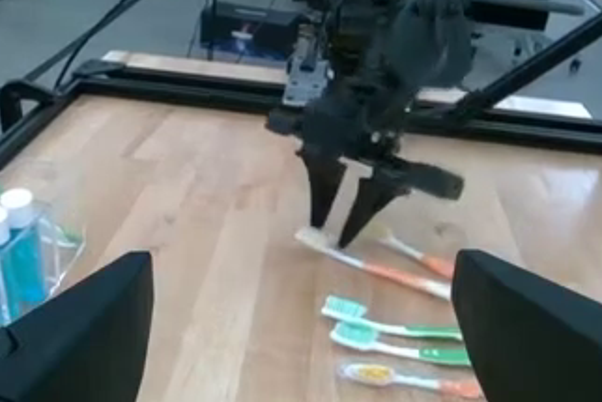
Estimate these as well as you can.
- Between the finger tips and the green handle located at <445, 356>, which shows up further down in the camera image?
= The green handle located at <445, 356>.
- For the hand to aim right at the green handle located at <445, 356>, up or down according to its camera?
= down
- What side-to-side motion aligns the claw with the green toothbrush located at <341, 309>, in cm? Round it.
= right by 7
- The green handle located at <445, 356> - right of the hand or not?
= Yep.
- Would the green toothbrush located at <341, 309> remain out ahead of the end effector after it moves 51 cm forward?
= Nope.
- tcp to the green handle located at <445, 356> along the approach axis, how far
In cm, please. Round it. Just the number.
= 27
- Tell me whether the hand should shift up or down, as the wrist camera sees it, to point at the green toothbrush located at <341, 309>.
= down
